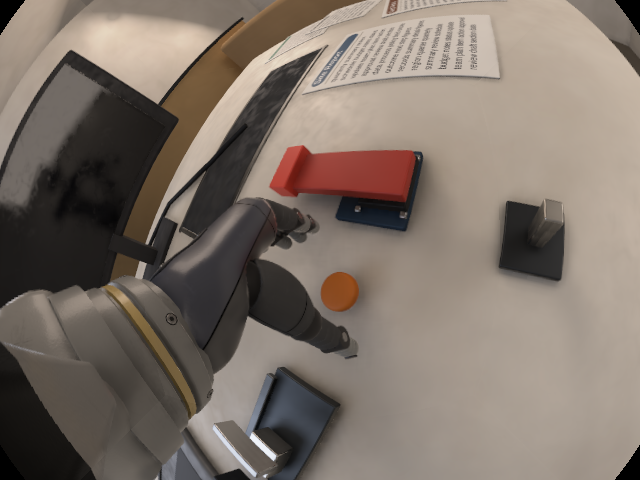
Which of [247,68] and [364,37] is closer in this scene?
[364,37]

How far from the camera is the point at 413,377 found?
6.11 inches

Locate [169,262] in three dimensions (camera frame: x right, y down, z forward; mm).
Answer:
(-59, 9, 76)

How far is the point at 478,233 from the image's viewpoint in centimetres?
16.5

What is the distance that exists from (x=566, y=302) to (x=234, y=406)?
1.283ft

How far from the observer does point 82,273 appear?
39.7 centimetres

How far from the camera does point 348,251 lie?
234mm

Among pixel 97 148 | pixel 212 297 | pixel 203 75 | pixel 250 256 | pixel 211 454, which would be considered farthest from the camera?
pixel 203 75

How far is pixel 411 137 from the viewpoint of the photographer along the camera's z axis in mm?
236

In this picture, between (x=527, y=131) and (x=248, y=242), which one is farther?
(x=527, y=131)

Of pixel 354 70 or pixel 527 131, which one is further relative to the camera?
pixel 354 70

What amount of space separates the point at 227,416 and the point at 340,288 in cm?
26.9

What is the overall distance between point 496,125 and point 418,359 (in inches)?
9.88

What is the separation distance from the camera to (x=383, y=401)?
160mm

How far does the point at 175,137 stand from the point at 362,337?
168.2 centimetres

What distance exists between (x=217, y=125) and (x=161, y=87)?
1.56 metres

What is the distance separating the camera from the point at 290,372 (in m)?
0.22

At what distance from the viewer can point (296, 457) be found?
0.16 metres

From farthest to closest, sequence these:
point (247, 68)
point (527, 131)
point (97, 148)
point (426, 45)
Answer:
1. point (247, 68)
2. point (97, 148)
3. point (426, 45)
4. point (527, 131)

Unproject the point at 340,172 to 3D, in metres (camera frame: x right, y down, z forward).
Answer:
(0.021, -0.070, 0.228)

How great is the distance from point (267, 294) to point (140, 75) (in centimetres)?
239.8

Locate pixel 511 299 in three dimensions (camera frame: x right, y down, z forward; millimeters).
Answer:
(151, 47, 132)

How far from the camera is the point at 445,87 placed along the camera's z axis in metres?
0.23
